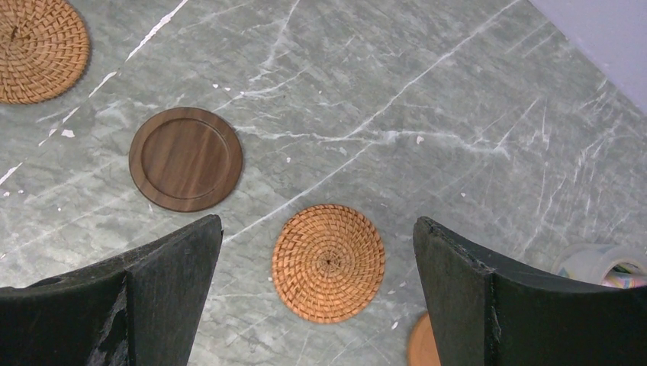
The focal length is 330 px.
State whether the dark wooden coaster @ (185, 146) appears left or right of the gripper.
left

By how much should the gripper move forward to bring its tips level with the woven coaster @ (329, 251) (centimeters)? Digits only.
6.5

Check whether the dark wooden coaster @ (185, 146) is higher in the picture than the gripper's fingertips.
yes

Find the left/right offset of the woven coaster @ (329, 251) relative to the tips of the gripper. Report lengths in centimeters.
0.5 right

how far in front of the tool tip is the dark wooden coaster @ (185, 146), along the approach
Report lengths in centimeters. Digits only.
12.1

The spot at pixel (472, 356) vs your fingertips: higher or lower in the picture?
lower

